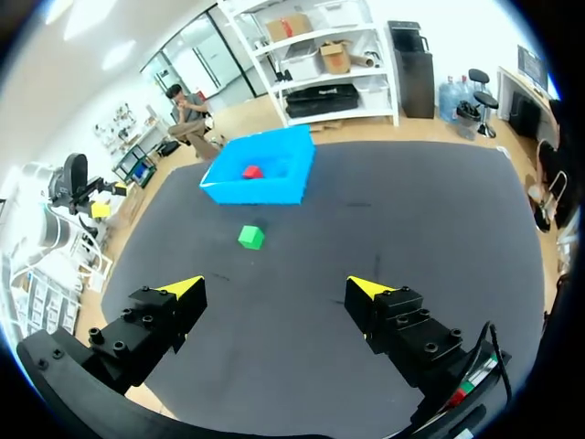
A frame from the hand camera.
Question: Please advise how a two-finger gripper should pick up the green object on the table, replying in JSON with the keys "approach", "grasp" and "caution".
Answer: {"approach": "Move above the green cube with the jaws open and descend toward the table.", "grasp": "Align the jaws with two opposite side faces and close them gently.", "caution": "Avoid pressing the fingertips into the table surface or striking the nearby bin."}

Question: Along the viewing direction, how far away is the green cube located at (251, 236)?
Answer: Roughly 322 mm.

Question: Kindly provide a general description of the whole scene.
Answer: The view looks past two black gripper jaws with yellow tips onto a dark grey table that holds a few brightly coloured objects. The surrounding room appears to be a workshop or laboratory, with shelving, other equipment and a seated person in the background.

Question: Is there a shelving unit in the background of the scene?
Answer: Yes, a white shelving unit stands in the background.

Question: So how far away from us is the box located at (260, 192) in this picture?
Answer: Looks like 357 mm.

